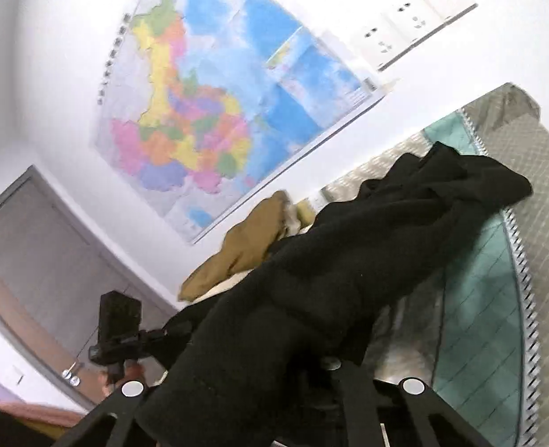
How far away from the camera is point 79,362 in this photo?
1179 mm

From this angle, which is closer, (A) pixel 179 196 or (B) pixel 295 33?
(B) pixel 295 33

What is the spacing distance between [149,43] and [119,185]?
2.167 ft

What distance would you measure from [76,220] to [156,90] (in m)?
1.223

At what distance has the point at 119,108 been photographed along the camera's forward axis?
0.710m

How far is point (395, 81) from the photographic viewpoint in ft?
1.325

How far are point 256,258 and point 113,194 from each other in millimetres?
887

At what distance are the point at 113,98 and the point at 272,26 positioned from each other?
565 millimetres

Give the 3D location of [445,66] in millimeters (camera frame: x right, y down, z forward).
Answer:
(287, -272, 339)

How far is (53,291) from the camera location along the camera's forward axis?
46.99 inches

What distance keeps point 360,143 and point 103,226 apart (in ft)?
4.860

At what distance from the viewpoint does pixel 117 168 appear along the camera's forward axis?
3.061ft

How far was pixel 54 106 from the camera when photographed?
805 millimetres

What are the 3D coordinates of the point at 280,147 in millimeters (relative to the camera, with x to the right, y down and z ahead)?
(14, -175, 613)

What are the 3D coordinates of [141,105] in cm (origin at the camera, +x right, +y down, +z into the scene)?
(-38.1, -34.8, 67.2)

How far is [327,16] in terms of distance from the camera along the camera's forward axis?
37.1cm

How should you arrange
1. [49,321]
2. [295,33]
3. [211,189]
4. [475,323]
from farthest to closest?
1. [49,321]
2. [211,189]
3. [295,33]
4. [475,323]

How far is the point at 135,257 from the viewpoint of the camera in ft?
4.821

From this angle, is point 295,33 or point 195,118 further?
point 195,118

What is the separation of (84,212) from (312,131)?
4.957ft

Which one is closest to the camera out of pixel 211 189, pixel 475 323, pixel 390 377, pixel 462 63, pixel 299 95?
pixel 475 323

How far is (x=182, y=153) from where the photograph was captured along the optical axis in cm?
74.7
